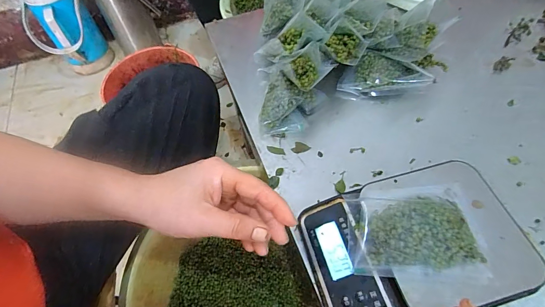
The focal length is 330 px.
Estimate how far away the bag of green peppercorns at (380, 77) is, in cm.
51.5
